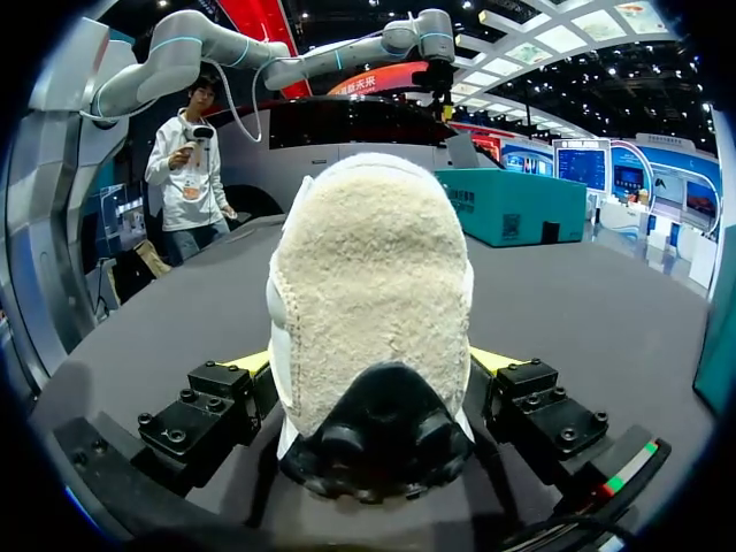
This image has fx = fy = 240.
1. At what distance from the camera does the surface at (163,292) appear in meters? Answer in a sentence.
The surface at (163,292) sits 0.263 metres from the camera.
2. When you look at this photo, can you tell me which of the two, the surface at (408,109) or the surface at (520,128), is positioned farther away from the camera that took it? Answer in a sentence.
Comparing the surface at (520,128) and the surface at (408,109), the more distant object is the surface at (520,128).
3. If I'm looking through this camera, how far away is the surface at (518,367) in meters? Answer in a sentence.
From the look of it, the surface at (518,367) is 0.075 metres from the camera.
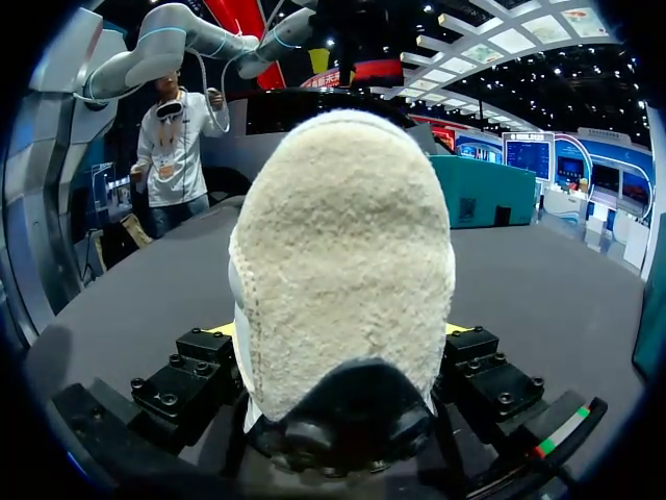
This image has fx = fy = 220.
4. At what distance from the camera does the surface at (253,157) appear in meters? Answer in a sentence.
The surface at (253,157) sits 2.304 metres from the camera.
5. When you look at this photo, can you tell me which of the two, the surface at (207,180) or the surface at (187,161), is positioned farther away from the camera that took it? Answer in a sentence.
Comparing the surface at (187,161) and the surface at (207,180), the more distant object is the surface at (207,180).
6. If I'm looking through this camera, how far away is the surface at (477,97) in meters? Answer in a sentence.
From the look of it, the surface at (477,97) is 4.682 metres from the camera.
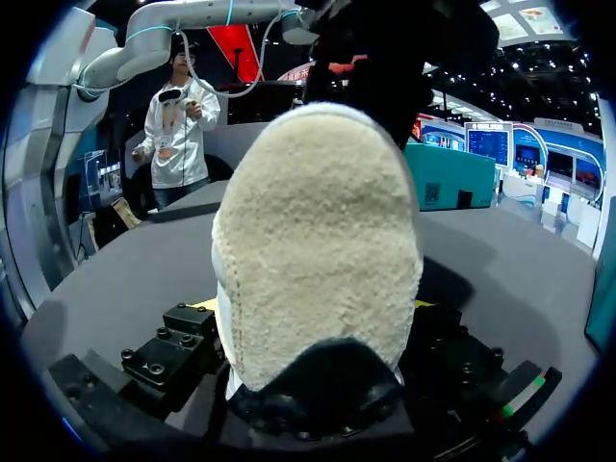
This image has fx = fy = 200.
7. At what distance from the camera does the surface at (332,304) appear in meters? Answer in a sentence.
The surface at (332,304) sits 0.048 metres from the camera.
8. When you look at this photo, can you tell me which of the two, the surface at (361,285) or the surface at (163,177), is positioned farther away from the camera that took it? Answer in a sentence.
Comparing the surface at (163,177) and the surface at (361,285), the more distant object is the surface at (163,177).
9. If I'm looking through this camera, how far away is the surface at (254,117) in meters? Answer in a sentence.
From the look of it, the surface at (254,117) is 2.277 metres from the camera.
